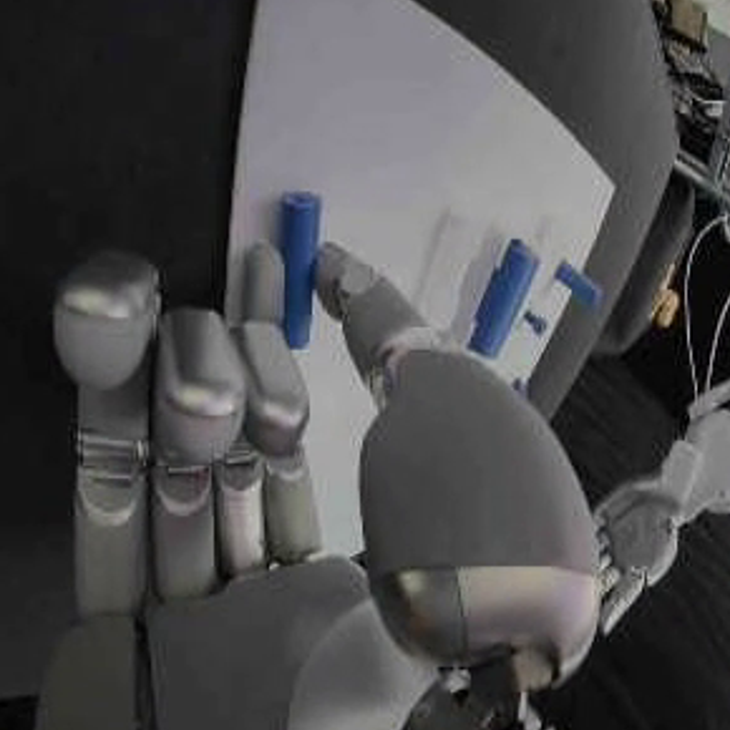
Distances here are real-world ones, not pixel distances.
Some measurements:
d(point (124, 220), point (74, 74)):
3.9 cm
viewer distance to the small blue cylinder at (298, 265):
11.8 cm
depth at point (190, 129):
8.3 cm
